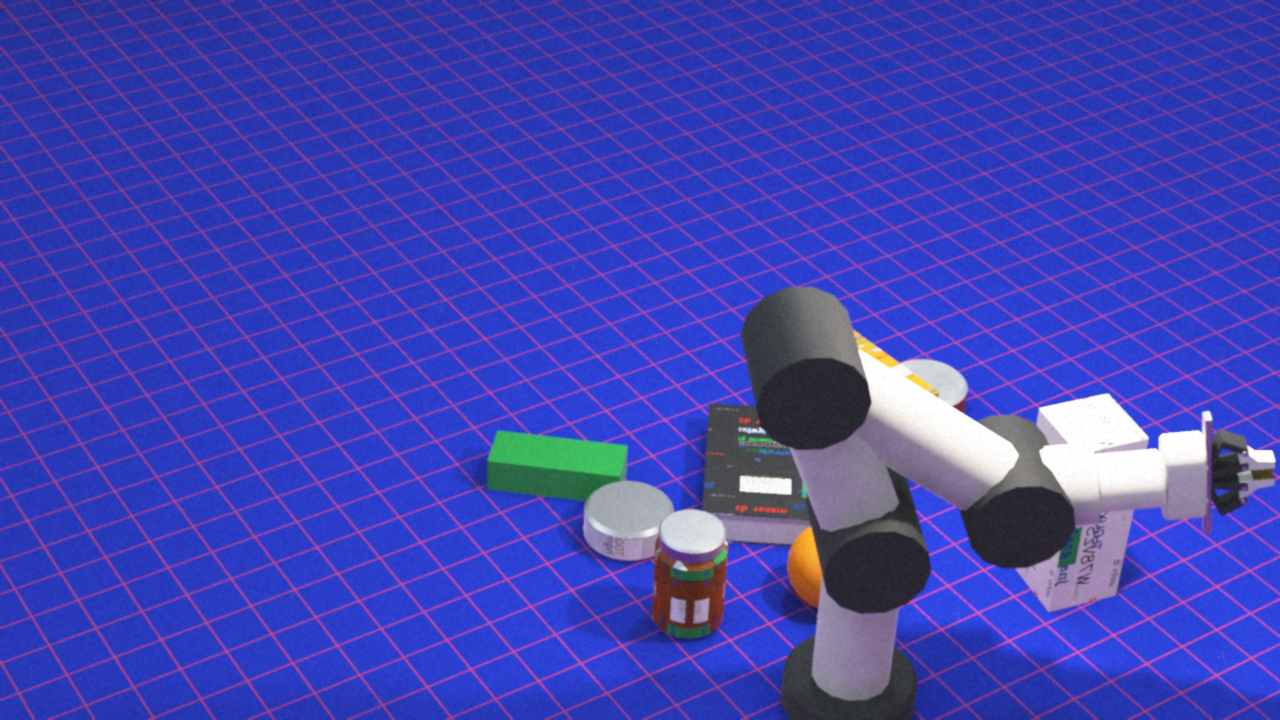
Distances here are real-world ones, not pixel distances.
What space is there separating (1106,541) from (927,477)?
31.6 cm

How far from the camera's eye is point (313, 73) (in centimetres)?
281.3

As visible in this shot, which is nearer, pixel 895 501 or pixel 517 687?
pixel 895 501

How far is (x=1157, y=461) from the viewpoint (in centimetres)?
178.7

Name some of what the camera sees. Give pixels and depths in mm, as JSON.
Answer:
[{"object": "jar", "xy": [689, 574], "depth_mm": 1917}, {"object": "block", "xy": [553, 465], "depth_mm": 2111}]

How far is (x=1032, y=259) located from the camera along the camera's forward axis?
2.506 metres

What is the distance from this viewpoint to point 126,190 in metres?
2.565

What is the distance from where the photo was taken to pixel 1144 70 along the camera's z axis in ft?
9.494

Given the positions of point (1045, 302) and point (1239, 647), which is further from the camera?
point (1045, 302)

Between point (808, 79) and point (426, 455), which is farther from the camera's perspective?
point (808, 79)

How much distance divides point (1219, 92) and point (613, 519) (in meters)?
1.226

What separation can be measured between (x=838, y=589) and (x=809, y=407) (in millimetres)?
189

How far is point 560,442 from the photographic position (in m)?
2.141

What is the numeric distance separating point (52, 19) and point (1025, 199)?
1308 mm

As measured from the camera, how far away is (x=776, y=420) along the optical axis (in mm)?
1660

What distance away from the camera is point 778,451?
84.29 inches

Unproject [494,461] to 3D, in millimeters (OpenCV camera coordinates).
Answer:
(-141, 98, 2113)

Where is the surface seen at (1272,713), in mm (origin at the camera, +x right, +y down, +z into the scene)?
(555, 310, 1915)
